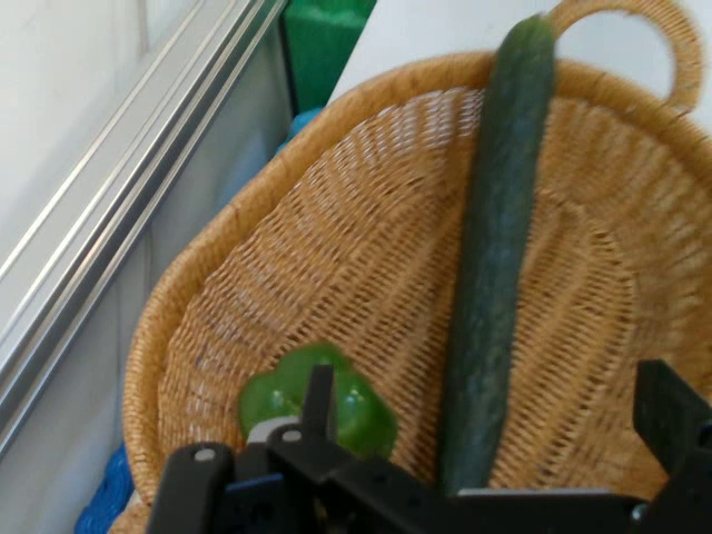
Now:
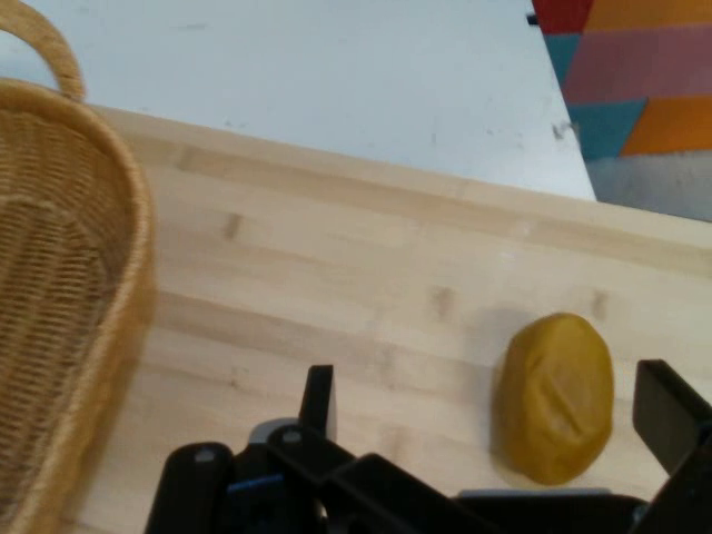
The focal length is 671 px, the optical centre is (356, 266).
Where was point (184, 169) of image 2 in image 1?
out of view
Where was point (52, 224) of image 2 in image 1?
[580, 229]
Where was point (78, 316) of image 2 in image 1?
[608, 334]
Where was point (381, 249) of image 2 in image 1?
out of view
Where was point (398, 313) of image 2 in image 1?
out of view
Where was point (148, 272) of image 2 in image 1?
out of view
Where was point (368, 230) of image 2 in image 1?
out of view
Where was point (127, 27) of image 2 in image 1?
[644, 52]
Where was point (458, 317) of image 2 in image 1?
out of view
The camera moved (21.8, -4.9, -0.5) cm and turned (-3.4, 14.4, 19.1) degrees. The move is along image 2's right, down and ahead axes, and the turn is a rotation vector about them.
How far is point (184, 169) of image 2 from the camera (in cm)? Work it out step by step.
In image 1: out of view, so can't triangulate
Estimated depth ~ 49.0 cm
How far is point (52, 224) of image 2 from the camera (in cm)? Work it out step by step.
In image 1: (580, 229)
Lens distortion: small
Without the rotation = (580, 229) rotated by (3.4, -14.4, -19.1) degrees = (378, 151)
Shift in x = 378 - 52 = 326 px
Pixels from centre = 378 - 356 = 22 px
Depth = (focal length * move right - pixels from centre * move ahead) / shift = (671 * 21.8 - 22 * (-0.5)) / 326 = (14627.8 - (-11)) / 326 = 14638.8 / 326 = 44.9 cm
